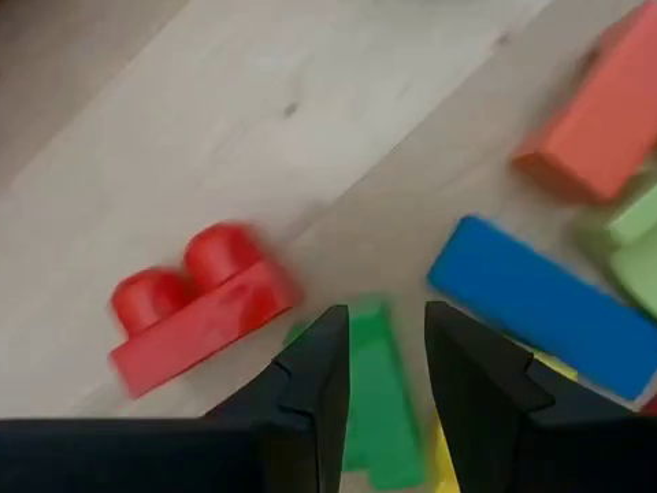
Relative to the camera, point <492, 307> sits at a depth of 16.1 centimetres.
Relative to the camera, point <196, 144> sits at a depth of 17.3 centimetres.
The nearer to the camera, of point <489, 384> and point <174, 193>, is point <489, 384>.
The estimated distance from point <541, 165> to point <196, 144> is 12.7 centimetres.
